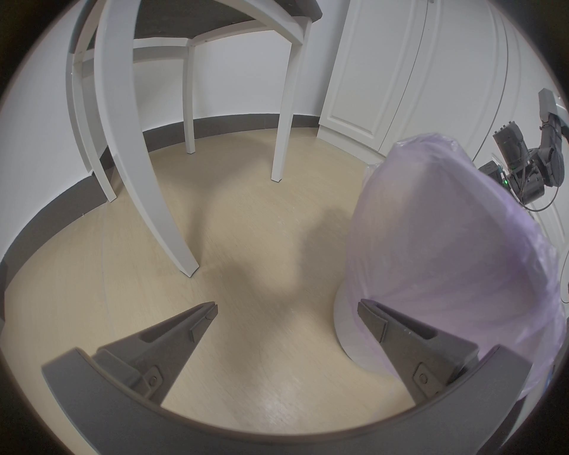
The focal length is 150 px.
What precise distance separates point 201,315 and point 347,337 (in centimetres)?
19.5

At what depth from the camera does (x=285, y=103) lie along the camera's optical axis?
283 mm

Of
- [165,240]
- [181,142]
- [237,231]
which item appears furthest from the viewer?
[181,142]

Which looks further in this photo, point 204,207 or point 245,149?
point 245,149

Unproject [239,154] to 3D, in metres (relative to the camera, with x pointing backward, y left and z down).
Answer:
(-0.530, 0.168, -0.282)

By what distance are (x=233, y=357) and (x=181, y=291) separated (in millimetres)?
124

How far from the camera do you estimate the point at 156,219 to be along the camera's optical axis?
0.126 meters

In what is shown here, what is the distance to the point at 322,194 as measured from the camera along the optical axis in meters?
0.437

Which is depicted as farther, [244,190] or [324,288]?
[244,190]

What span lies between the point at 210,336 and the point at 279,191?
35.5 centimetres

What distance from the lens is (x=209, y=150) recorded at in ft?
1.727

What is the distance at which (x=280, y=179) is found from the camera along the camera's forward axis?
1.448ft

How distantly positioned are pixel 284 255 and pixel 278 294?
75 millimetres

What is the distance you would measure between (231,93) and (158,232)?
782 mm

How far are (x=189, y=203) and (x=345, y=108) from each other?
2.819 ft

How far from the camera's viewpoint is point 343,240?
333 mm

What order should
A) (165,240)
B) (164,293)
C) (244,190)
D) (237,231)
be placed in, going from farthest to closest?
(244,190)
(237,231)
(164,293)
(165,240)

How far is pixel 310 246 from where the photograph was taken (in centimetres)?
30.3

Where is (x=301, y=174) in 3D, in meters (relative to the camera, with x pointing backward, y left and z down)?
(-0.496, -0.058, -0.182)

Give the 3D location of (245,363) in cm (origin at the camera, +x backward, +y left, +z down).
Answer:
(-15.5, 5.0, 17.4)

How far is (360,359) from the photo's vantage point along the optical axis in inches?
6.25

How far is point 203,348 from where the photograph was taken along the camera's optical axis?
156 millimetres

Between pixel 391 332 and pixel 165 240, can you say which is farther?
pixel 165 240
